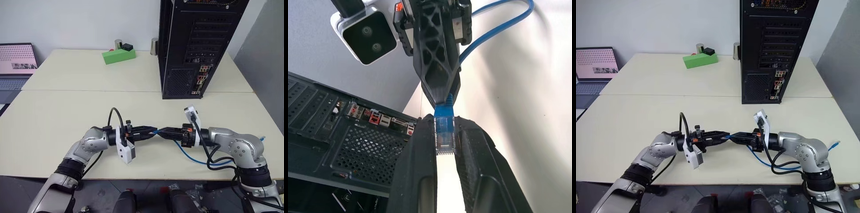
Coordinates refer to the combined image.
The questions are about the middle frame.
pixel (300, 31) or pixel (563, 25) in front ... Pixel (563, 25)
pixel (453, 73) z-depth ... 3.8 inches
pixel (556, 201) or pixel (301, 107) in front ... Pixel (556, 201)
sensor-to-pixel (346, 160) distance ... 11.0 inches
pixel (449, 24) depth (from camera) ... 4.3 inches
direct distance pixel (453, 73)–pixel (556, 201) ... 4.5 inches
